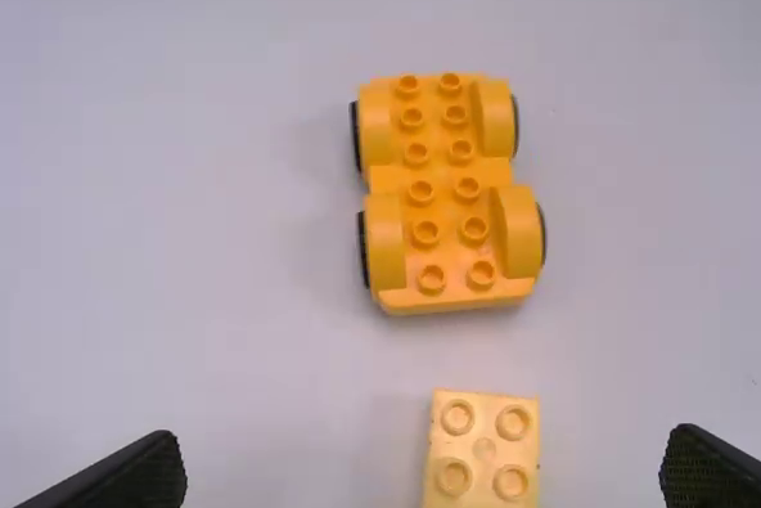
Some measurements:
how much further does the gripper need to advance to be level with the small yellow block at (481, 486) That'd be 0.026 m.
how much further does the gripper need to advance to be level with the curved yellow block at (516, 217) That'd be 0.078 m.
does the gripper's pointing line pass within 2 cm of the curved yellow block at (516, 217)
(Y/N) N
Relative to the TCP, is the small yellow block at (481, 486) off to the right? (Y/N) Y
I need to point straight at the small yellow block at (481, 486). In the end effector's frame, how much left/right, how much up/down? Go 0.015 m right and 0.038 m down.
